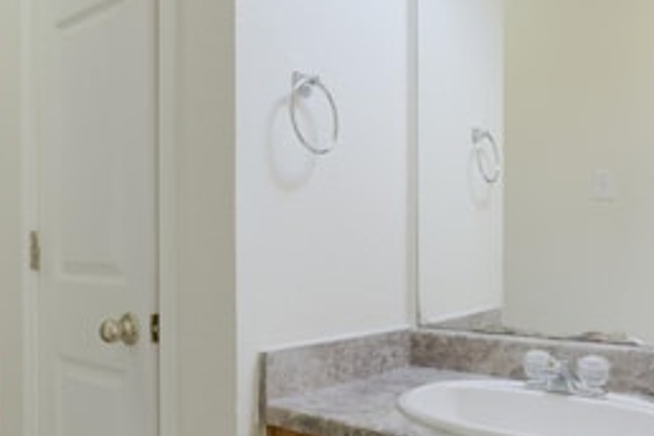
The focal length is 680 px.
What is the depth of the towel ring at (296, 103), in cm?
138.8
